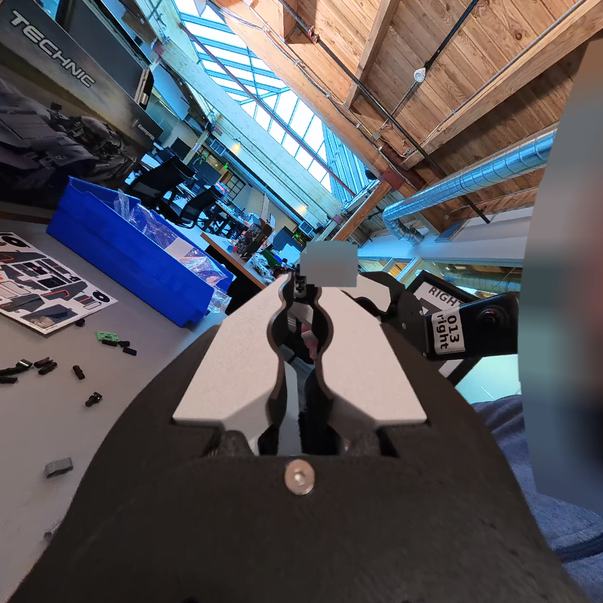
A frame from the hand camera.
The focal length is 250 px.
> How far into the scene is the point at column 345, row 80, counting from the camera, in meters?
~3.715 m.
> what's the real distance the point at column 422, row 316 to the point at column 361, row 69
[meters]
~3.957 m.
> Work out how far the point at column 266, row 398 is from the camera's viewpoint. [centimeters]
~6.8 cm.
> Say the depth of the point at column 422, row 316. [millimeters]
~246 mm.
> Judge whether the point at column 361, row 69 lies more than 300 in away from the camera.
No.
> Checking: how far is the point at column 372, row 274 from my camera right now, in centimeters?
~20.7 cm.
